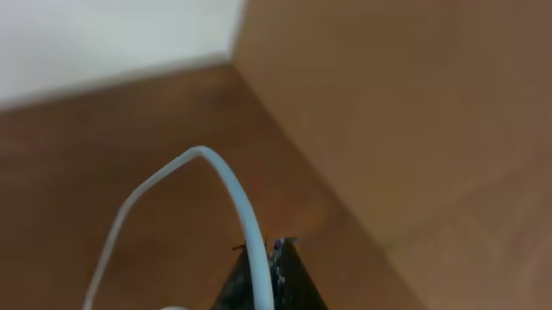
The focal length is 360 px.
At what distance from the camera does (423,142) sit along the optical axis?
0.42 m

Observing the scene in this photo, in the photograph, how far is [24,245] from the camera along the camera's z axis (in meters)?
0.37

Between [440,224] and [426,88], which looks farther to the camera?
[440,224]

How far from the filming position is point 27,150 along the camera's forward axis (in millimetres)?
421

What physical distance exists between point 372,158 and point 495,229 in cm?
15.8

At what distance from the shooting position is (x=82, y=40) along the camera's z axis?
17.71 inches

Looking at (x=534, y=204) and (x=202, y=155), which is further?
(x=202, y=155)

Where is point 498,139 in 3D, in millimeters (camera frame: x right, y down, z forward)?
(220, -16, 365)

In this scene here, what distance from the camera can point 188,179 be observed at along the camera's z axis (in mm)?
479

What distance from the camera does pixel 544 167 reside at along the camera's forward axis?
345 mm

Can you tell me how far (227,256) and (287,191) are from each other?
0.13m

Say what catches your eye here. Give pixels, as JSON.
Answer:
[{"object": "white cable", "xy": [241, 194]}]

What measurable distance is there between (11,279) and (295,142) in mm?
399

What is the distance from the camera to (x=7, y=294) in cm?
33.8

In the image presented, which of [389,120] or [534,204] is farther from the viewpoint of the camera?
[389,120]

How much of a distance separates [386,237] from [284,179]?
163 mm

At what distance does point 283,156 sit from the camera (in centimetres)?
56.1

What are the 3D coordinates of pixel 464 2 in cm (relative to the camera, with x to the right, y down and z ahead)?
(17.7, -14.4, 34.3)
